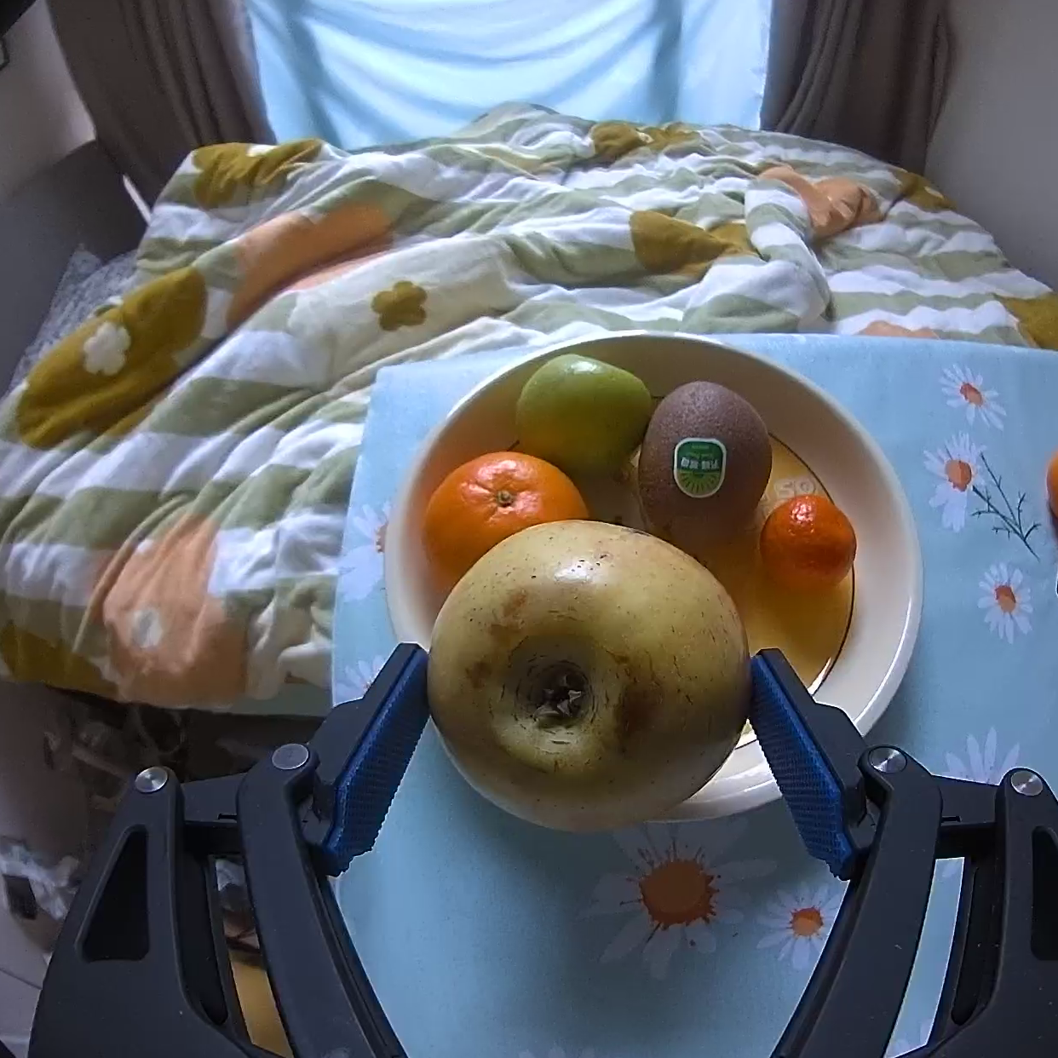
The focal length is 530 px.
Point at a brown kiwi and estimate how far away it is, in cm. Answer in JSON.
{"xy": [704, 460], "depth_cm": 17.7}
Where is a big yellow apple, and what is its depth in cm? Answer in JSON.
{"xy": [587, 677], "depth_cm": 8.6}
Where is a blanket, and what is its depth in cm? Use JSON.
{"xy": [425, 251], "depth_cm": 57.6}
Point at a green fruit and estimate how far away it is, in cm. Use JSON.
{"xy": [583, 413], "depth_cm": 19.0}
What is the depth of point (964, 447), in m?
0.242
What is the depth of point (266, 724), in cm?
57.2
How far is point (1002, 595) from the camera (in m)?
0.196
